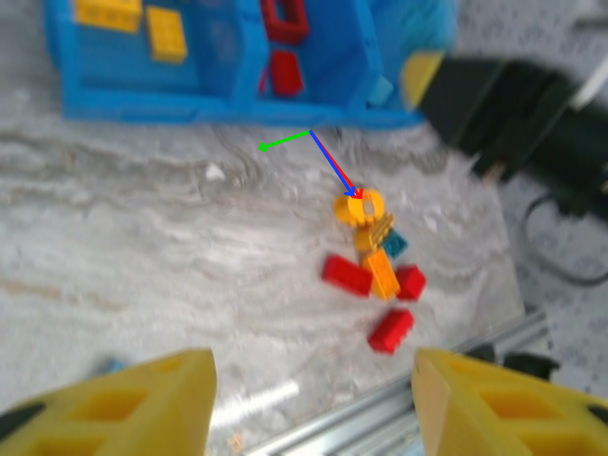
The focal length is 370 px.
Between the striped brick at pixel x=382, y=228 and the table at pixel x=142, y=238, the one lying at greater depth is the striped brick.
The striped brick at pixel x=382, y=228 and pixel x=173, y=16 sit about 344 millimetres from each other.
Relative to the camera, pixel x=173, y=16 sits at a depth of 386 millimetres.
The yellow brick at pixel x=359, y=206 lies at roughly 478 millimetres from the camera.
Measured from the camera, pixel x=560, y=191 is 209 millimetres away.
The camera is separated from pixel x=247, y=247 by 416 millimetres.
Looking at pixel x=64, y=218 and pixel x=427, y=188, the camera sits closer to pixel x=64, y=218.
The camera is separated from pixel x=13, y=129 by 313 millimetres.
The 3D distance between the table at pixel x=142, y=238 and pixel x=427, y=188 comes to 443 millimetres.
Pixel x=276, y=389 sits 406 millimetres from the camera.
